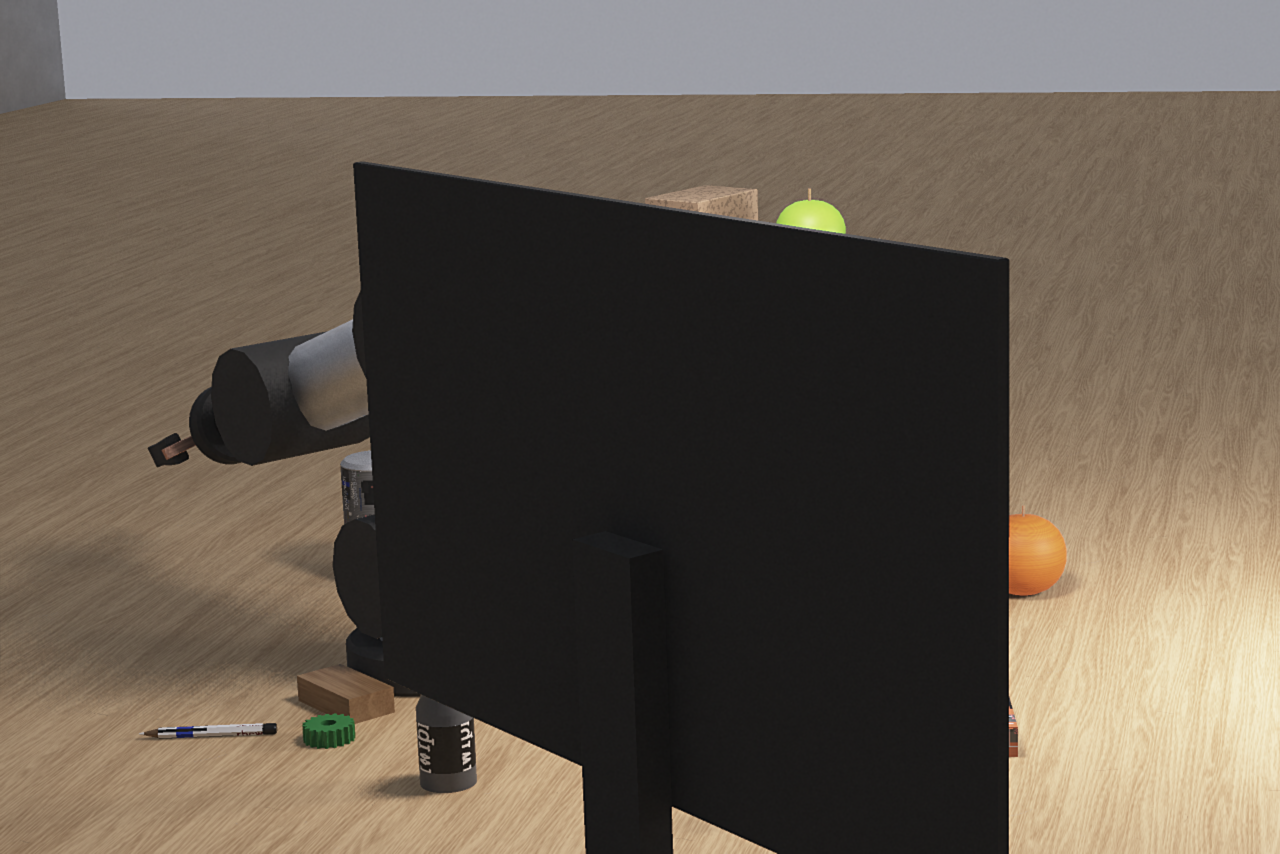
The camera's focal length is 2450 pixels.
Does the pencil at pixel (x=212, y=731) sit beyond the 3 ft mark from the camera? Answer yes or no. -> Yes
Is the bottle at pixel (x=445, y=747) out past 4 ft from the camera? Answer yes or no. -> Yes
How far is the block at pixel (x=346, y=693) from me, looking through this camera? [feet] -> 6.5 ft
What's the length of the vector from the block at pixel (x=346, y=693) to the pencil at pixel (x=212, y=731)? [feet] -> 0.4 ft
Which of the gear at pixel (x=328, y=731) and point (x=154, y=447) is the camera farther from? -> Point (x=154, y=447)
Estimate the distance from the camera to point (x=1057, y=388). [feet] -> 10.0 ft
I'm checking: point (x=1210, y=119) further than 30 ft from the camera? Answer yes or no. -> No
How far does point (x=348, y=570) lie from the point of view of this shot? [feet] -> 6.7 ft
